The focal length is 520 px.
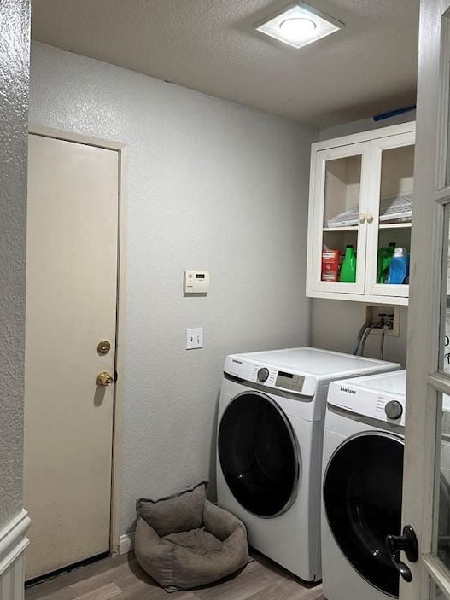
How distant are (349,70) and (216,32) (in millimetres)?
690

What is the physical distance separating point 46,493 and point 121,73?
6.29 ft

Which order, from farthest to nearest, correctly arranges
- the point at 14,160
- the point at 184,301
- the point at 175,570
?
the point at 184,301 → the point at 175,570 → the point at 14,160

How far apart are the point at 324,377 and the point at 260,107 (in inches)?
61.1

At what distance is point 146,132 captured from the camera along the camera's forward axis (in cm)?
249

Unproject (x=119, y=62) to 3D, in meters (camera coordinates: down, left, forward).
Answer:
(-1.07, 0.48, 2.32)

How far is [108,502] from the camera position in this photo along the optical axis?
8.19 feet

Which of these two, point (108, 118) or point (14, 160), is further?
point (108, 118)

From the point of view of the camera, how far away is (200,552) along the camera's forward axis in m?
2.45

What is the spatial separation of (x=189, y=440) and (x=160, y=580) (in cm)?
68

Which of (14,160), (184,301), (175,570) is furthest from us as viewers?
(184,301)

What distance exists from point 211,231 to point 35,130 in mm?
1002

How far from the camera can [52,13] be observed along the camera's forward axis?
1.88 m

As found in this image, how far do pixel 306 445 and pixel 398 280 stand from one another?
0.91 m

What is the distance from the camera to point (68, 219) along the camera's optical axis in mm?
2265

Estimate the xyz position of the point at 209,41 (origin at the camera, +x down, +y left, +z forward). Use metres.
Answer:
(-1.05, 0.06, 2.07)

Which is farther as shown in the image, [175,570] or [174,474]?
[174,474]

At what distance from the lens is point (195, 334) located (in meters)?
2.72

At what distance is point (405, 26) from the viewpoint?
6.28ft

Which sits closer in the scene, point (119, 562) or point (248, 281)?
point (119, 562)

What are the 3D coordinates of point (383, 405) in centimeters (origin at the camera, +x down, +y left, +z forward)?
(40, -60, 197)

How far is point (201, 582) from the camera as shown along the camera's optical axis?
7.44 feet

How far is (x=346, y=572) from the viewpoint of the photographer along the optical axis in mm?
2106
